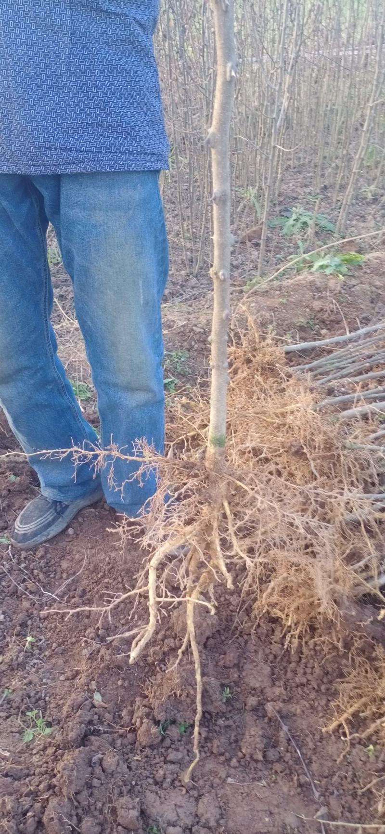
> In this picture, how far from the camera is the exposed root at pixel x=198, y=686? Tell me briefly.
About 1.21 meters.
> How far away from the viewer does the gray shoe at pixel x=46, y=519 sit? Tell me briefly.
The gray shoe at pixel x=46, y=519 sits about 1.62 meters away.
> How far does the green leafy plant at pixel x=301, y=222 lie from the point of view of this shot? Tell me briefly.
Roughly 3.20 meters.
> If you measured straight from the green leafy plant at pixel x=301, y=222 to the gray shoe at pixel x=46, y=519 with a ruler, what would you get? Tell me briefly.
~2.06 meters
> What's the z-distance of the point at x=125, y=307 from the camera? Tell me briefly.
Around 1.31 meters.
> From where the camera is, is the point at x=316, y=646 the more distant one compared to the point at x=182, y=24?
No
